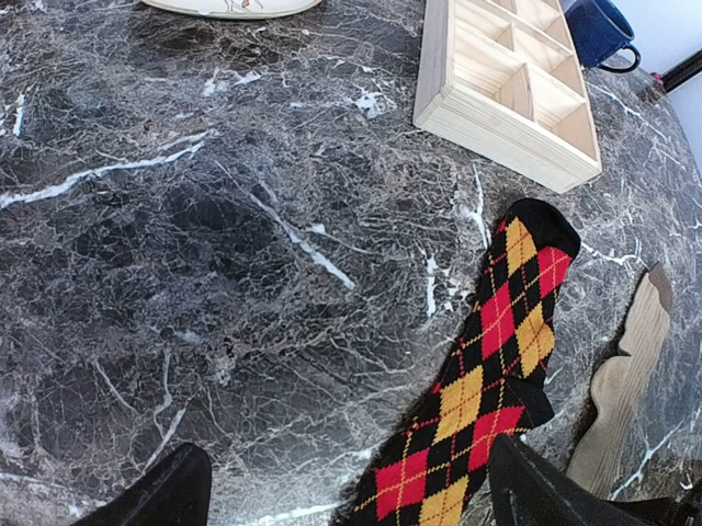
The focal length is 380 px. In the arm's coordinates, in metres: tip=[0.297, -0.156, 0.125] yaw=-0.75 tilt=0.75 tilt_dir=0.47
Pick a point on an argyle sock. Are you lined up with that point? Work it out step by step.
Argyle sock: pixel (422, 477)
Spot straight below the gripper: (286, 414)
Offset right in the picture ≈ 0.083 m
Offset up in the picture ≈ -0.046 m
Picture right, in the arm's axes = (cos(yaw), sin(yaw)) = (cos(-0.75), sin(-0.75)) = (0.732, -0.682)
Picture up, in the arm's axes = (-sin(yaw), cos(yaw)) = (0.682, 0.732)
Move = offset right × picture right + offset up × picture up = 0.083 × (0.732, -0.682) + (-0.046) × (0.682, 0.732) = (0.029, -0.090) m
New position = tip + move = (0.297, -0.156) + (0.029, -0.090) = (0.326, -0.246) m
Length of the move = √(0.029² + (-0.090)²) = 0.095 m
Lined up (within 0.02 m)? 0.095 ≥ 0.02, so no
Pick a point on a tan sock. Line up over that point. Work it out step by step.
Tan sock: pixel (620, 382)
Spot straight below the gripper: (286, 414)
Offset right in the picture ≈ 0.310 m
Offset up in the picture ≈ -0.011 m (measured in the arm's xy plane; from this camera angle, the point appears above the landing spot)
Picture right, in the arm's axes = (cos(yaw), sin(yaw)) = (cos(-0.75), sin(-0.75)) = (0.732, -0.682)
Picture up, in the arm's axes = (-sin(yaw), cos(yaw)) = (0.682, 0.732)
Move = offset right × picture right + offset up × picture up = 0.310 × (0.732, -0.682) + (-0.011) × (0.682, 0.732) = (0.219, -0.219) m
New position = tip + move = (0.297, -0.156) + (0.219, -0.219) = (0.516, -0.375) m
Length of the move = √(0.219² + (-0.219)²) = 0.310 m
Lined up before the move (within 0.02 m)? 0.310 ≥ 0.02, so no
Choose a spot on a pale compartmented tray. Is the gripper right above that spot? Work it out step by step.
Pale compartmented tray: pixel (500, 87)
Spot straight below the gripper: (286, 414)
Offset right in the picture ≈ 0.180 m
Offset up in the picture ≈ 0.260 m
Picture right, in the arm's axes = (cos(yaw), sin(yaw)) = (cos(-0.75), sin(-0.75)) = (0.732, -0.682)
Picture up, in the arm's axes = (-sin(yaw), cos(yaw)) = (0.682, 0.732)
Move = offset right × picture right + offset up × picture up = 0.180 × (0.732, -0.682) + 0.260 × (0.682, 0.732) = (0.309, 0.068) m
New position = tip + move = (0.297, -0.156) + (0.309, 0.068) = (0.606, -0.088) m
Length of the move = √(0.309² + 0.068²) = 0.316 m
Lined up (within 0.02 m)? 0.316 ≥ 0.02, so no
